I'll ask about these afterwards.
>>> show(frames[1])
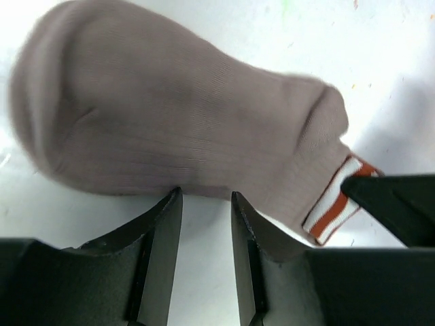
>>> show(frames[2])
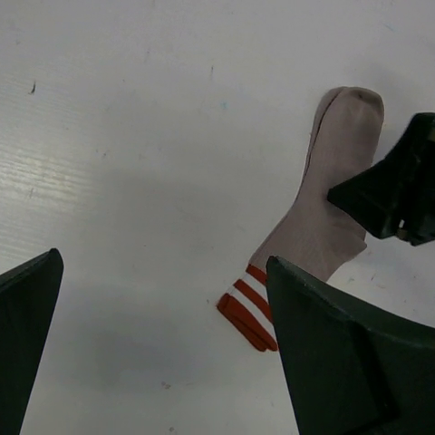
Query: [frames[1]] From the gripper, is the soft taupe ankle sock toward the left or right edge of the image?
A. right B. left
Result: B. left
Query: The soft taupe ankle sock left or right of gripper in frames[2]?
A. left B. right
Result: B. right
